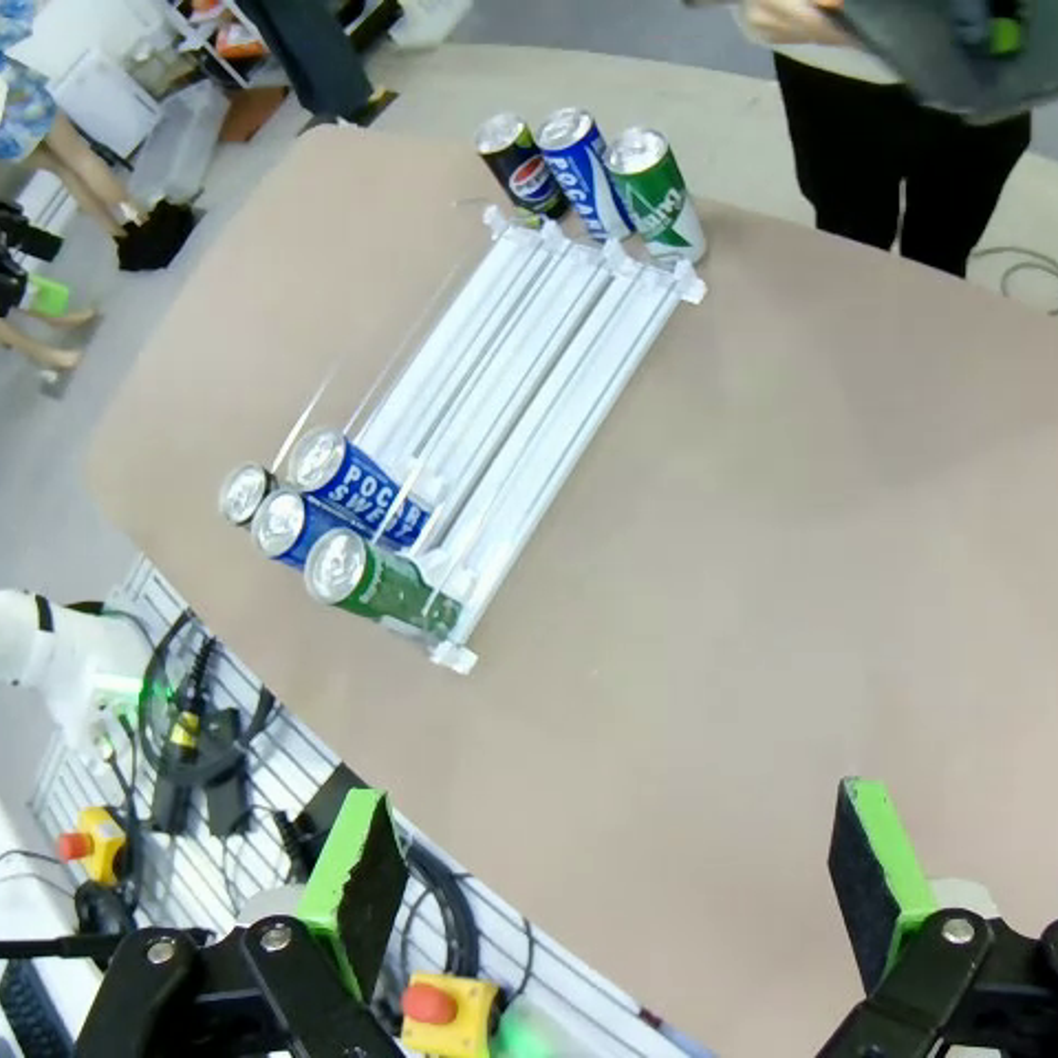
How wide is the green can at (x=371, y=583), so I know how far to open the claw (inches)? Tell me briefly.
A gripper closing on the green can at (x=371, y=583) needs an opening of about 1.9 inches.

